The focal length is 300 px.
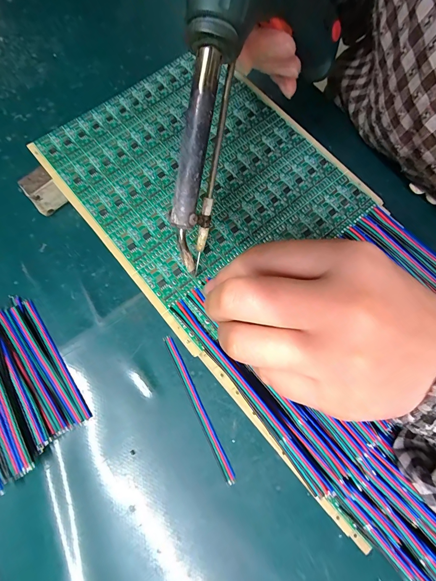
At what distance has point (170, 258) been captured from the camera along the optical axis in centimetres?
19.4

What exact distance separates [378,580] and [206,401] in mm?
133

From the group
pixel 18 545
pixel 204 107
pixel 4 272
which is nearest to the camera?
pixel 204 107

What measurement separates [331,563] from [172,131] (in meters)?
0.29

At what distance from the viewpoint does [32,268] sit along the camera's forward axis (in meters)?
0.23

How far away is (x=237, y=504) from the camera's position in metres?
0.18

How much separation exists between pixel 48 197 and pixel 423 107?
259 mm

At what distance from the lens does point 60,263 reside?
0.23 meters

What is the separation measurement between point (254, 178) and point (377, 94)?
0.11m

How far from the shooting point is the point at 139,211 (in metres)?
0.20

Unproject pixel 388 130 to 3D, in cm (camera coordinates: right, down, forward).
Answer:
(12.1, -11.3, 21.4)

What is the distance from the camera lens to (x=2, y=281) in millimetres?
226

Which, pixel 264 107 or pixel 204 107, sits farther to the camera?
pixel 264 107

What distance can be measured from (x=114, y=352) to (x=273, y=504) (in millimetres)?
138

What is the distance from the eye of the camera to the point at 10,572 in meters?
0.17

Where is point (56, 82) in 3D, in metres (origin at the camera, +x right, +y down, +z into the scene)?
(-0.155, -0.200, 0.290)

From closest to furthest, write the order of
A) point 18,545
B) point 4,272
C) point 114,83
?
point 18,545 → point 4,272 → point 114,83

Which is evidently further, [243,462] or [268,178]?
[268,178]

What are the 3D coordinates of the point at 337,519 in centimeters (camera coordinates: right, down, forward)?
(6.8, 13.0, 17.2)

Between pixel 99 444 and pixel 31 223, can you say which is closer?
pixel 99 444

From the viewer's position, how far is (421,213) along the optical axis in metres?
0.24

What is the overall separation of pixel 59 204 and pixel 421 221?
0.938ft

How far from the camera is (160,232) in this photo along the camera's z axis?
0.20 meters
